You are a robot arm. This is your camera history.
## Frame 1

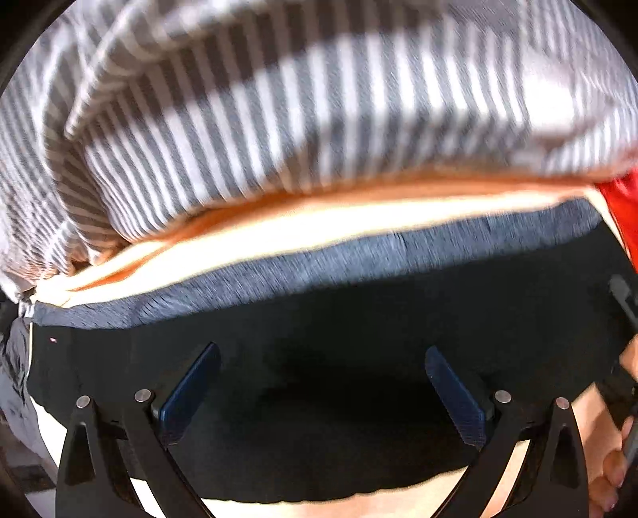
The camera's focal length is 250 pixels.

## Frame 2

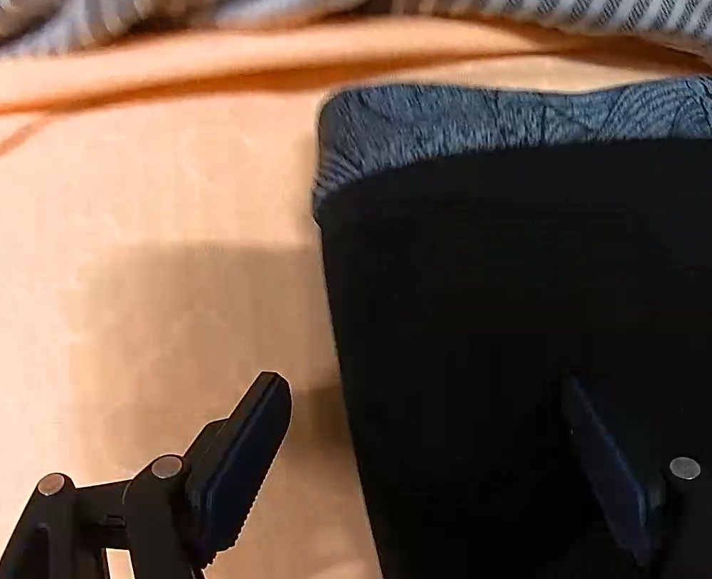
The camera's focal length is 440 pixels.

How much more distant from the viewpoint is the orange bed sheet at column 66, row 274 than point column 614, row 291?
2.3 centimeters.
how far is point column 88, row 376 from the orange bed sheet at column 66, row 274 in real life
3.9 centimeters.
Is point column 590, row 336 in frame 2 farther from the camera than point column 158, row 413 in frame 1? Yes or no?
Yes.
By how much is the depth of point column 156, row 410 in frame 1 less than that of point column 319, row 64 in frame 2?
10.8 centimeters.
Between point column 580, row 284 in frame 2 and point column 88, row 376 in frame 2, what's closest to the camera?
Point column 580, row 284 in frame 2.
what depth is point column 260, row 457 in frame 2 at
9.7 centimeters.
